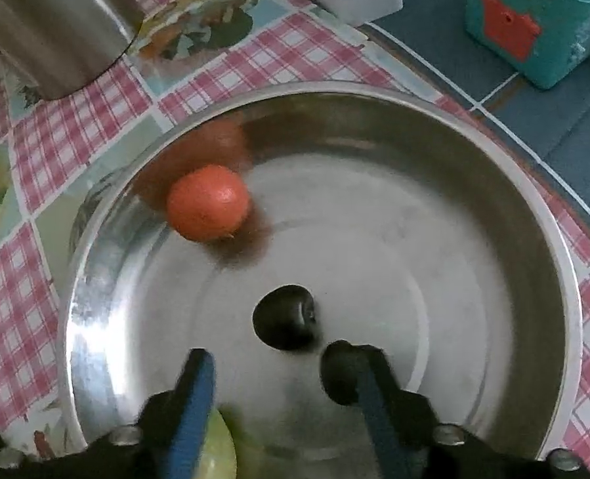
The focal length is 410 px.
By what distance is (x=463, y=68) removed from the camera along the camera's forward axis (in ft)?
0.71

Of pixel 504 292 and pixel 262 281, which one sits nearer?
pixel 504 292

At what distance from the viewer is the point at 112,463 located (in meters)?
0.06

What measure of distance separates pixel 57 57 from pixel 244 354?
26.8 cm

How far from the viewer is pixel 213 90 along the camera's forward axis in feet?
0.81

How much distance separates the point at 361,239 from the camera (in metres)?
0.19

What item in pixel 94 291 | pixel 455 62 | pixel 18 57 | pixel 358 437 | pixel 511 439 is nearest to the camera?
pixel 511 439

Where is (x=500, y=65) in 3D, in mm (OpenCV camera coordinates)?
(128, -109, 211)

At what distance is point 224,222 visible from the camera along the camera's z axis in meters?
0.17

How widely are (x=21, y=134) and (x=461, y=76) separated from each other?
1.143 ft

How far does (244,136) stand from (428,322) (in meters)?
0.13

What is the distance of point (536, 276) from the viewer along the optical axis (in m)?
0.14

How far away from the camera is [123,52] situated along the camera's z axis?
29.2 cm

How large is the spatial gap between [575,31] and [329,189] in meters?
0.16

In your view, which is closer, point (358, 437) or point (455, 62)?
point (358, 437)

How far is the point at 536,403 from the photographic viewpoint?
0.13 m

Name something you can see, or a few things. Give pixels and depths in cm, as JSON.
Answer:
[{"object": "table", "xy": [75, 133], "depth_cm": 26.3}, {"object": "round steel bowl", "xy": [541, 226], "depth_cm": 14.0}, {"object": "pale green fruit", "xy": [211, 469], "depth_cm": 13.9}, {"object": "orange fruit", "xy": [207, 201], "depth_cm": 17.0}]

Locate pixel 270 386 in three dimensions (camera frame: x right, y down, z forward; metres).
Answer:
(-0.011, 0.067, 0.176)
